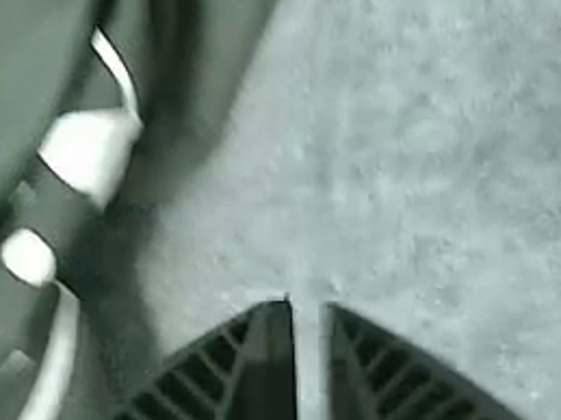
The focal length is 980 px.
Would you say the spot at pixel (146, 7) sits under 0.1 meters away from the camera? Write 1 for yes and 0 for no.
0

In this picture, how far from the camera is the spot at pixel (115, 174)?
Roughly 0.238 meters

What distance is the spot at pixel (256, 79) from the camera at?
Roughly 0.264 meters

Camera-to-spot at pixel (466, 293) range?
Roughly 0.249 meters

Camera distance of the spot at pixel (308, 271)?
Roughly 0.260 meters

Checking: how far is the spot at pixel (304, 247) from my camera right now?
Roughly 0.260 meters

